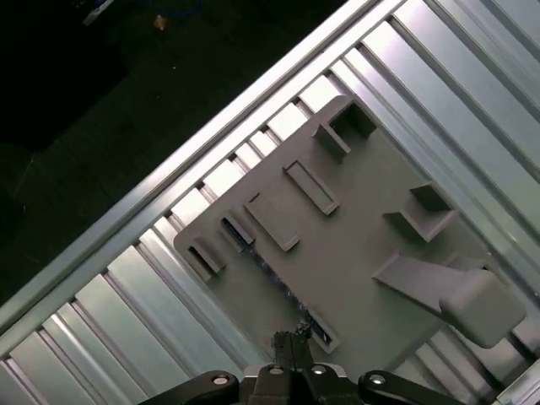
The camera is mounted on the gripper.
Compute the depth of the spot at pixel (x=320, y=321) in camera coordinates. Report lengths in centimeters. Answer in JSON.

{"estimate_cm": 27}

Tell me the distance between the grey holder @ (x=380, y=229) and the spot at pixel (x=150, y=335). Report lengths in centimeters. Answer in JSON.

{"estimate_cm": 23}

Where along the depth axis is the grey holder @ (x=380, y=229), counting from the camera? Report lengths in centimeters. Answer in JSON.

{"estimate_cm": 30}

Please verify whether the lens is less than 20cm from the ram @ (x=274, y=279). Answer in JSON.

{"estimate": false}

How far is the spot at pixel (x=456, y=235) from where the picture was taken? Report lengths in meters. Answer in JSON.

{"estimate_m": 0.30}

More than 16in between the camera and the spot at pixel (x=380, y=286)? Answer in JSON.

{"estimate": false}

